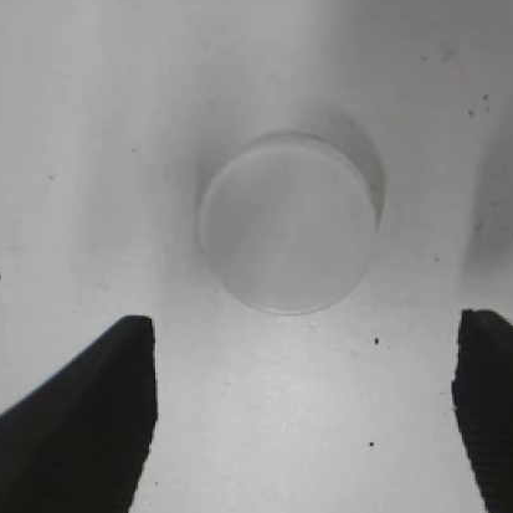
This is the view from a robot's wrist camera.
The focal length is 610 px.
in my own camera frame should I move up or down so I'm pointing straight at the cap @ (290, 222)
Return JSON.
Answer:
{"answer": "up"}
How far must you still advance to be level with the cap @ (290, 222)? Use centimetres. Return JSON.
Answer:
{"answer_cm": 2.8}
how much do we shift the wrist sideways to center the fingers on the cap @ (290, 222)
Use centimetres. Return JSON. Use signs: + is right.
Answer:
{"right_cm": -0.3}
